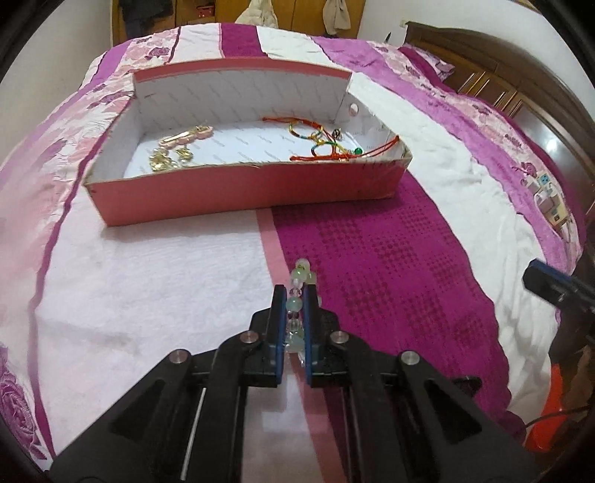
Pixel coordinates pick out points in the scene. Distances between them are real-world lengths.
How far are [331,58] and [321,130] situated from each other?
0.83 meters

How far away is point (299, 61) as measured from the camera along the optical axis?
0.21 m

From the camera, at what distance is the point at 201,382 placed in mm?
64

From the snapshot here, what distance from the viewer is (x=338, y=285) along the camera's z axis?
0.14 m

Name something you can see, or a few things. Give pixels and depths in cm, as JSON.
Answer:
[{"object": "pink box", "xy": [242, 186], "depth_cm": 14.8}, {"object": "bed", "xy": [148, 290], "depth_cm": 12.1}]

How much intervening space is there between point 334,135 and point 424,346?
0.25 meters

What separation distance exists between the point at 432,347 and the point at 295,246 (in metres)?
0.12

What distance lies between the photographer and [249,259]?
0.15 metres

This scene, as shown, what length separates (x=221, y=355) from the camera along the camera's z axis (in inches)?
2.63

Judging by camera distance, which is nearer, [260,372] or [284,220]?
[260,372]

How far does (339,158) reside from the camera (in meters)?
0.23

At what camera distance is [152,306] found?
0.379ft

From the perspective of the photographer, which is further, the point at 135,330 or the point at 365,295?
the point at 365,295

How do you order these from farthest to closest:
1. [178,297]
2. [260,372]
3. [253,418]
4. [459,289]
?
1. [459,289]
2. [178,297]
3. [253,418]
4. [260,372]

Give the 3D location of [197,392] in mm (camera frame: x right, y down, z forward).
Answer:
(-34, 56, 62)

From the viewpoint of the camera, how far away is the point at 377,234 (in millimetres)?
179

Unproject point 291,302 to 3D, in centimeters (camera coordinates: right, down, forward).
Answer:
(-0.1, 3.3, 11.0)

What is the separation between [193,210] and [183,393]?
0.13 m
